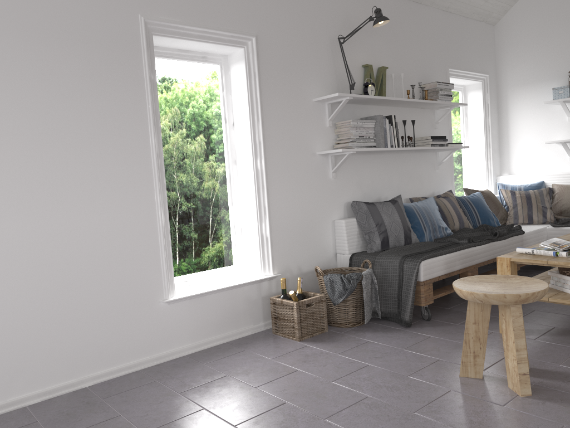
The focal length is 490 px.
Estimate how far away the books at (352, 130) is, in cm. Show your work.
Opposite edges: (334, 131), (374, 129)
Real span: about 32.3 cm
Span in the image = sqrt((374 - 334)^2 + (131 - 129)^2) = 40 px
Distance = focal length * real span / span in the image = 490 * 32.3 / 40 = 395.7 cm
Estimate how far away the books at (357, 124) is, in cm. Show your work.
Opposite edges: (335, 124), (375, 123)
Real span: about 32.6 cm
Span in the image = sqrt((375 - 335)^2 + (124 - 123)^2) = 40 px
Distance = focal length * real span / span in the image = 490 * 32.6 / 40 = 399.4 cm
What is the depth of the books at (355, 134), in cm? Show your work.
Opposite edges: (336, 134), (374, 134)
Real span: about 30.9 cm
Span in the image = 374 - 336 = 38 px
Distance = focal length * real span / span in the image = 490 * 30.9 / 38 = 398.4 cm
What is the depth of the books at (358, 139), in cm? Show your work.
Opposite edges: (337, 139), (375, 139)
Real span: about 31.2 cm
Span in the image = 375 - 337 = 38 px
Distance = focal length * real span / span in the image = 490 * 31.2 / 38 = 402.3 cm
